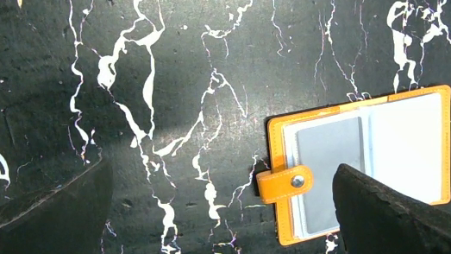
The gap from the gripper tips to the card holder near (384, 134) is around 19.2 centimeters.
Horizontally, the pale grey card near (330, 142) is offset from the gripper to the right.
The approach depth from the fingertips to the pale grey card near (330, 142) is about 8.6 centimeters.
